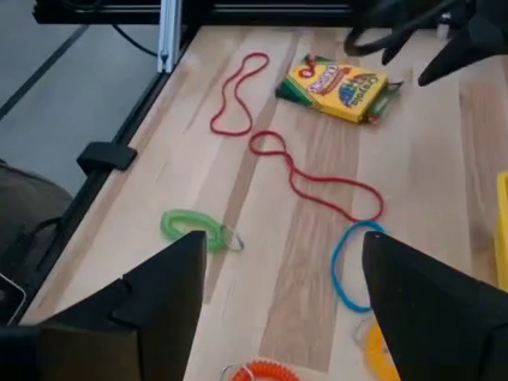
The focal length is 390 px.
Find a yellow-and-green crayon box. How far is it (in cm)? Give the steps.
Location: (332, 87)
Edges: (288, 74), (385, 103)
Size in the image = sqrt((385 - 288)^2 + (103 - 74)^2) = 101 px
Physical size: about 10.6 cm
Depth = focal length * physical size / size in the image = 390 * 10.6 / 101 = 40.9 cm
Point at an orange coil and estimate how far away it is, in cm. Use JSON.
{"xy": [267, 370], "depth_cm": 24.7}
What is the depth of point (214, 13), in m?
0.527
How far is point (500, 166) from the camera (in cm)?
32.6
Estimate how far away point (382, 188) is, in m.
0.328
